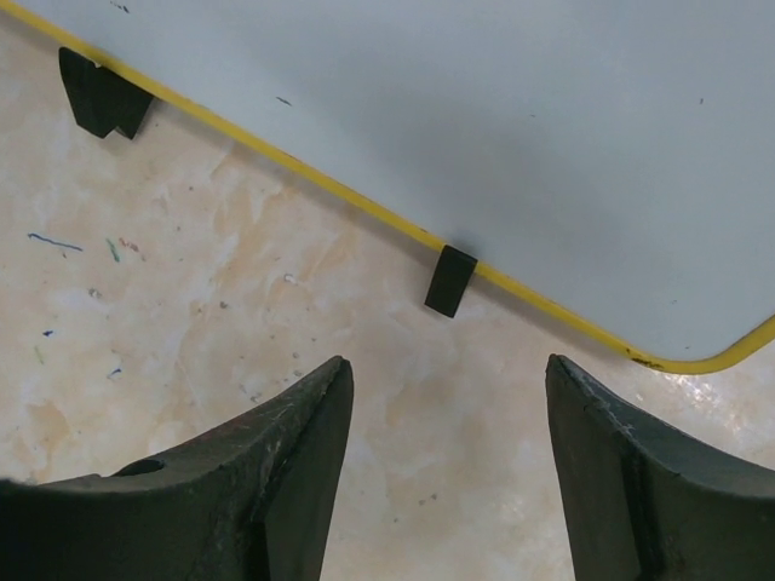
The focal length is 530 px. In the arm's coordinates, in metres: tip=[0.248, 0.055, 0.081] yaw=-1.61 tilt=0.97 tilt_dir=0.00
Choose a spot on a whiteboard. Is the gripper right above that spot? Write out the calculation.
Whiteboard: pixel (665, 151)
Going straight down, the gripper lands at: (462, 360)
Offset right in the picture ≈ 0.057 m
Offset up in the picture ≈ 0.055 m
Picture right, in the arm's axes = (cos(yaw), sin(yaw)) = (cos(-1.61), sin(-1.61)) = (-0.039, -0.999)
Picture up, in the arm's axes = (-sin(yaw), cos(yaw)) = (0.999, -0.039)
Move = offset right * picture right + offset up * picture up = 0.057 * (-0.039, -0.999) + 0.055 * (0.999, -0.039) = (0.053, -0.059) m
New position = tip + move = (0.248, 0.055) + (0.053, -0.059) = (0.301, -0.004) m
Distance to move = sqrt(0.053^2 + (-0.059)^2) = 0.079 m
Lined up (within 0.02 m)? 0.079 >= 0.02, so no
